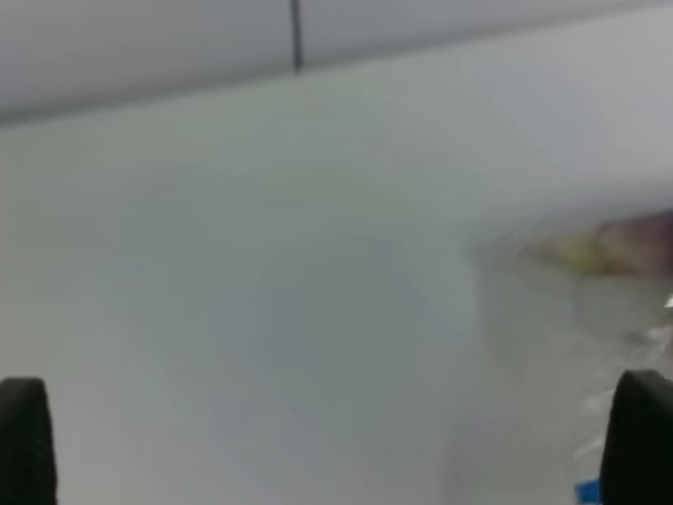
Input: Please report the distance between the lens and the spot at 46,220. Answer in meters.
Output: 0.560 meters.
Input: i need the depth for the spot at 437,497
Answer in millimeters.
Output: 442 millimeters.
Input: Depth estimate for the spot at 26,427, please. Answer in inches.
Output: 4.2 inches.
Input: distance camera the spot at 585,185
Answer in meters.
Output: 0.553 meters.
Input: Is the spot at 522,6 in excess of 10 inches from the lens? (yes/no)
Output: Yes.
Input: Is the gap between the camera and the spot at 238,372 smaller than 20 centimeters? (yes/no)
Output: No.
